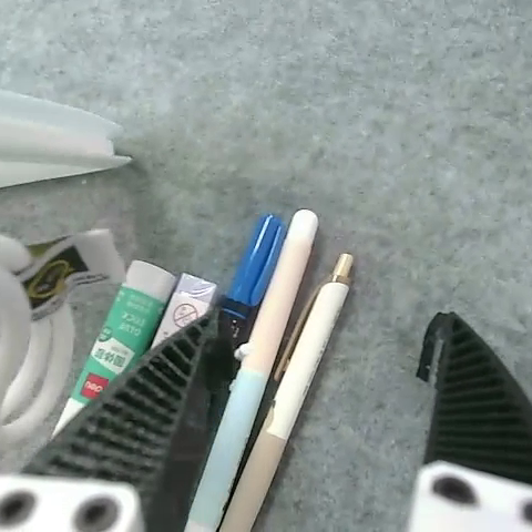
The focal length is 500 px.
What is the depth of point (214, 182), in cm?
23.0
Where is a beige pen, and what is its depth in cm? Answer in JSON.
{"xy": [256, 479], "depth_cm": 18.4}
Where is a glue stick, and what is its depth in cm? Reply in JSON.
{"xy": [125, 337], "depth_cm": 19.7}
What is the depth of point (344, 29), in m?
0.247
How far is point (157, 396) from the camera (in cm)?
9.9
